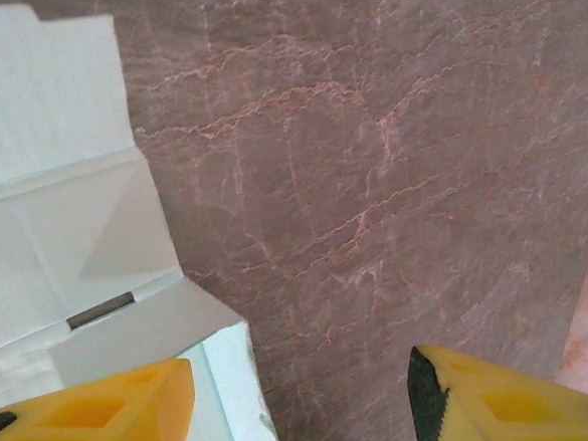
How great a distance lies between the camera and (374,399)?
9.26 inches

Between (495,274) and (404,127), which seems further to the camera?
(495,274)

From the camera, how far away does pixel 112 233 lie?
0.402ft

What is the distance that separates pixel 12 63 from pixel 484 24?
0.701 feet

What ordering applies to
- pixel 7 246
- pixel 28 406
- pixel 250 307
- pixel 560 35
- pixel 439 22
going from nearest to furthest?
1. pixel 28 406
2. pixel 7 246
3. pixel 250 307
4. pixel 439 22
5. pixel 560 35

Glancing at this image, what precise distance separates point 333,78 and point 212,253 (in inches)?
3.28

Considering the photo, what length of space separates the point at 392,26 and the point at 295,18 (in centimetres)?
5.2

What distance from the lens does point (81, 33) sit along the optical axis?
4.12 inches

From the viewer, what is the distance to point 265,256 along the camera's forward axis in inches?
6.31

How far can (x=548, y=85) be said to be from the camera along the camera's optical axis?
26.5cm

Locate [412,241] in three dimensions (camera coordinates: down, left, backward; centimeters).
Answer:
(1.2, -6.5, -21.7)

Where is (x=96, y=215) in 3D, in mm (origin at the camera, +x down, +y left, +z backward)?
(-2, 59, -118)

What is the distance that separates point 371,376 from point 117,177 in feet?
0.585

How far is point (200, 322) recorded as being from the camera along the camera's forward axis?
120 millimetres

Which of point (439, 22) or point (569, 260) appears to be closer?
point (439, 22)

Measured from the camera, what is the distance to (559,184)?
12.57 inches

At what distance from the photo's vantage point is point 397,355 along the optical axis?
23.8cm

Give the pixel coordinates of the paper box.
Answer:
(49, 180)
